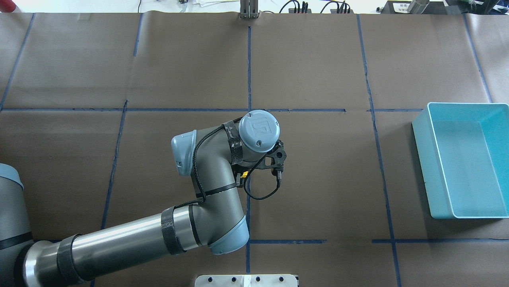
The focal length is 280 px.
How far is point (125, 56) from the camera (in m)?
0.97
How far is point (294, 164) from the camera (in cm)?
83.6
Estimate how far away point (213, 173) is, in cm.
48.0
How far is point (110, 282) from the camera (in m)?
0.71
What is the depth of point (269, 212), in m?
0.79
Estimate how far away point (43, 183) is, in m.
0.81
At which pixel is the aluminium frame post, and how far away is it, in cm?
(244, 6), 98.4 cm
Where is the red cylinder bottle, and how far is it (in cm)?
(6, 6), 114.1 cm
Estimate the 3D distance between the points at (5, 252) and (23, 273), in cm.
4.9
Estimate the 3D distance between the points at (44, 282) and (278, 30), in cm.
95.4
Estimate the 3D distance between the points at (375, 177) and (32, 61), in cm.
118.9
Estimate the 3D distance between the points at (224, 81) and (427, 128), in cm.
63.3
